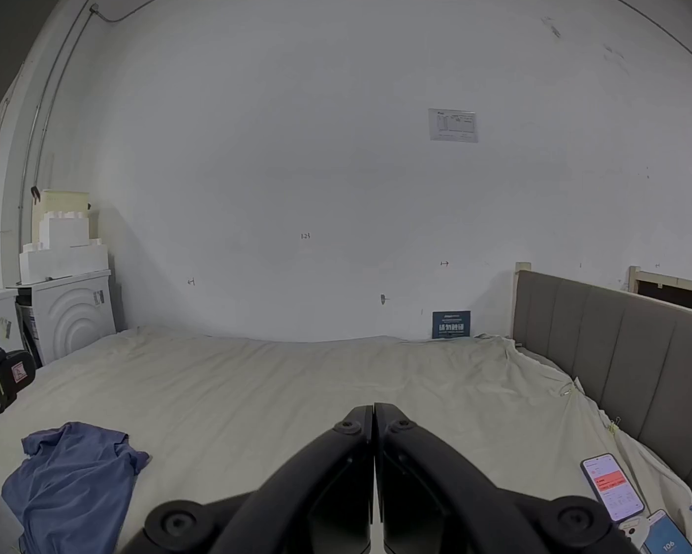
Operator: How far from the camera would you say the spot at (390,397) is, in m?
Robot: about 0.696 m
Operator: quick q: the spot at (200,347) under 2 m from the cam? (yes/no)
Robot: yes
